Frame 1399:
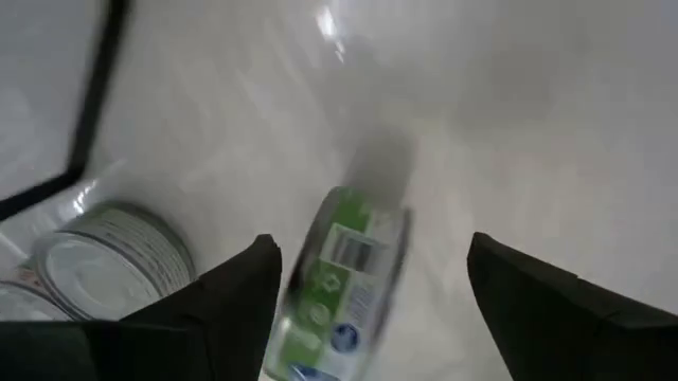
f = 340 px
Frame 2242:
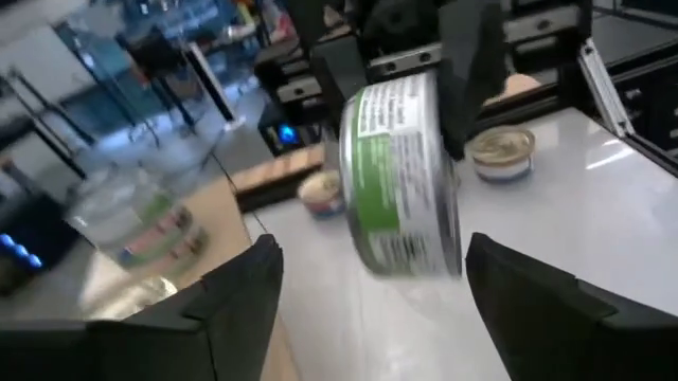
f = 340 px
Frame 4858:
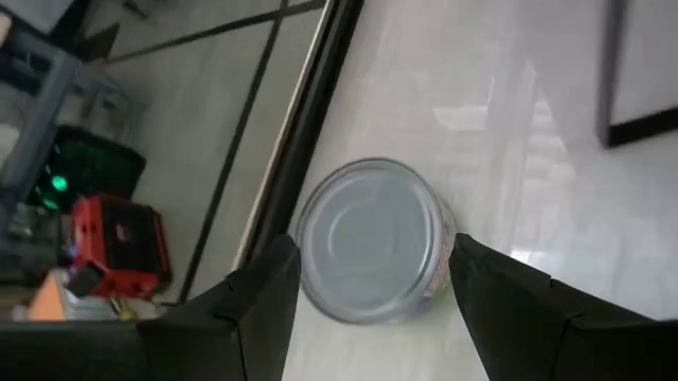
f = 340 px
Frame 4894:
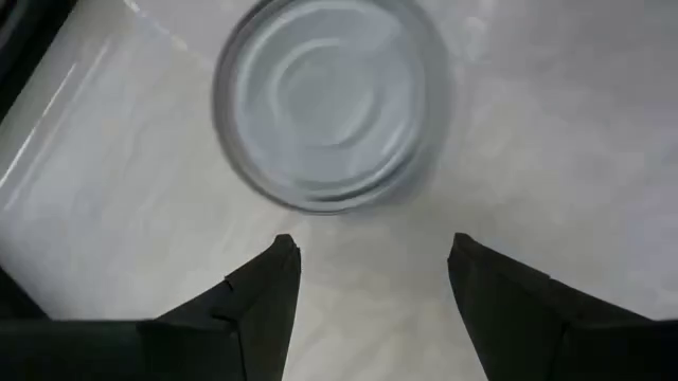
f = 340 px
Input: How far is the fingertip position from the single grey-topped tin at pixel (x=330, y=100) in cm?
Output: 7.9 cm
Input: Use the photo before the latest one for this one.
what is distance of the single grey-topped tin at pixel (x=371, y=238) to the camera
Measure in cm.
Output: 17.2 cm
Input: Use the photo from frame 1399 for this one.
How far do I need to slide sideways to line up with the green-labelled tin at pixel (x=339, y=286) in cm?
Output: 1.1 cm to the left
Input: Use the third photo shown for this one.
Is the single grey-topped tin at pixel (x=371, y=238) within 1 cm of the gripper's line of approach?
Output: nope
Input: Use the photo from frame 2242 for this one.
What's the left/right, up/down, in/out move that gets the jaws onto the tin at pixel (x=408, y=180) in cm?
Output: 1.2 cm to the right / 2.0 cm up / 1.5 cm forward
